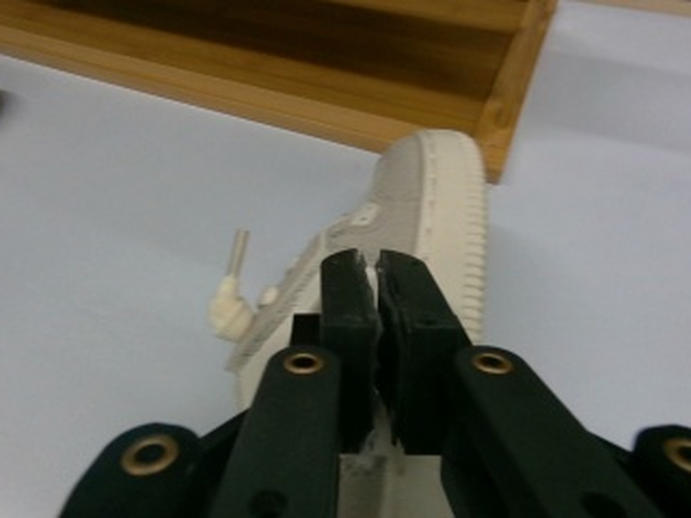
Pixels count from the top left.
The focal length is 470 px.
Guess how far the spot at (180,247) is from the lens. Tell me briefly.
8.5in.
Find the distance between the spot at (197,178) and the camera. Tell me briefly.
Around 9.6in.
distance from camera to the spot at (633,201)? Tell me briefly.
Roughly 9.2in.
